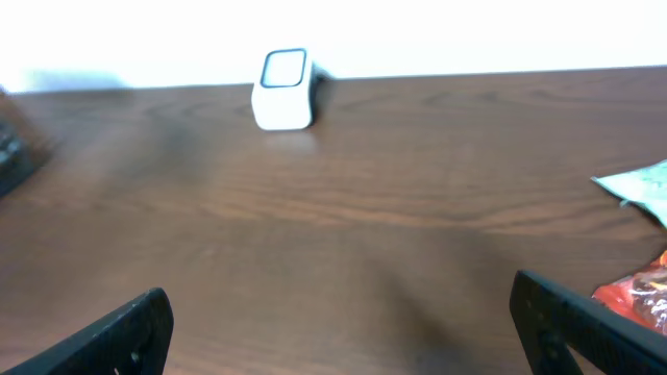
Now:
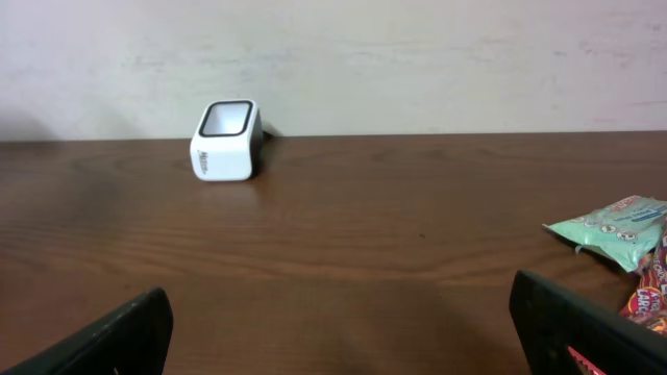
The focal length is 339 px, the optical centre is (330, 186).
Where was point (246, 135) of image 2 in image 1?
[303, 86]
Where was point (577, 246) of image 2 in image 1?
[623, 201]
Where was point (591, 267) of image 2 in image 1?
[634, 219]
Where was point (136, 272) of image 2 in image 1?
[224, 215]
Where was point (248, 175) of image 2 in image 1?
[307, 125]
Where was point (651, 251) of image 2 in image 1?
out of view
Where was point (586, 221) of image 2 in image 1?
[638, 176]
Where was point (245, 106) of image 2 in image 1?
[300, 54]
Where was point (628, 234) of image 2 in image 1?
out of view
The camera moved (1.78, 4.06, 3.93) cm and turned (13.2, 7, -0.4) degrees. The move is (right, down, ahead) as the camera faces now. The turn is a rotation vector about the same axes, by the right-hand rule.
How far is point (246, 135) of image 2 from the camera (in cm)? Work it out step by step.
Match in image 1: (303, 86)
Lens distortion: small
Without the rotation = (303, 86) rotated by (-13.2, -7, 0.4) degrees = (263, 166)
Disparity in y = 166 - 135 = 31 px
Pixels from centre = 166 - 186 = -20 px
Depth = (focal length * move down - pixels from centre * move ahead) / disparity = (339 * 4.06 - (-20) * 3.93) / 31 = (1376.34 - (-78.6)) / 31 = 1454.94 / 31 = 46.9 cm
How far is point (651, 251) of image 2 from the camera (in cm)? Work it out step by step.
Match in image 1: out of view, so can't triangulate
Depth ~ 28.8 cm
